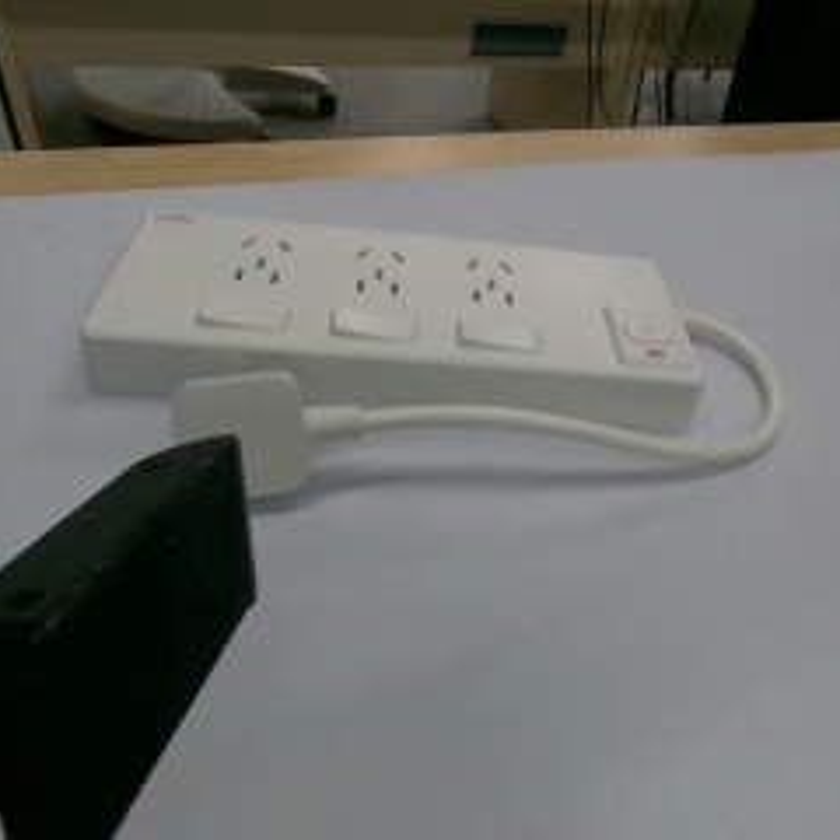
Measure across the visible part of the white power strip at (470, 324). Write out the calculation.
Real span ≈ 20.9 cm
Edge pixels: (101, 300), (688, 339)
Apparent span = √((688 − 101)² + (339 − 300)²) = 588 px
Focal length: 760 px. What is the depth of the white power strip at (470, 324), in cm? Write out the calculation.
Depth = focal length × real span / apparent span = 760 × 20.9 / 588 = 27.0 cm
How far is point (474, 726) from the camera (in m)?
0.192
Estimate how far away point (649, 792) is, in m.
0.186
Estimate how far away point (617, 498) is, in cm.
25.9
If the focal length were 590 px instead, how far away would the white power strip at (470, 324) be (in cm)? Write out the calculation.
Depth = focal length × real span / apparent span = 590 × 20.9 / 588 = 21.0 cm
